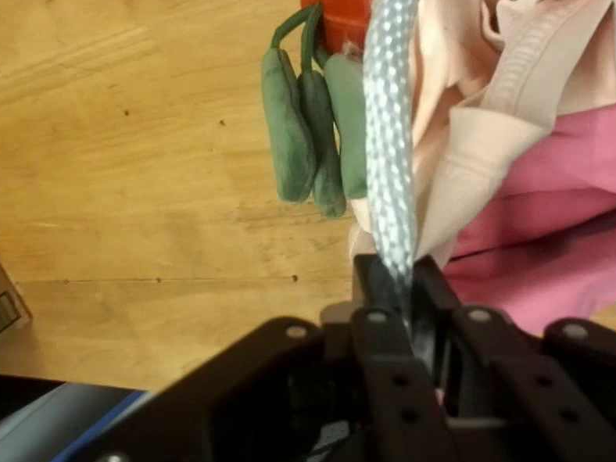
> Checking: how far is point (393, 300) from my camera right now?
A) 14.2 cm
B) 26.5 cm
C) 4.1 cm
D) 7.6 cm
A
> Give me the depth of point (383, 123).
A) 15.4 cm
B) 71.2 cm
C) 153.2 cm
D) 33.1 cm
A
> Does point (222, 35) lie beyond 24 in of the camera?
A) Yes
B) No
B
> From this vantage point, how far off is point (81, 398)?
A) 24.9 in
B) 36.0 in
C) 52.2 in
C
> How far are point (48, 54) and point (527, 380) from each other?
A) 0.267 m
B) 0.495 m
B
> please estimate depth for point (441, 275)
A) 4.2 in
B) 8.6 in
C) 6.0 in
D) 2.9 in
C
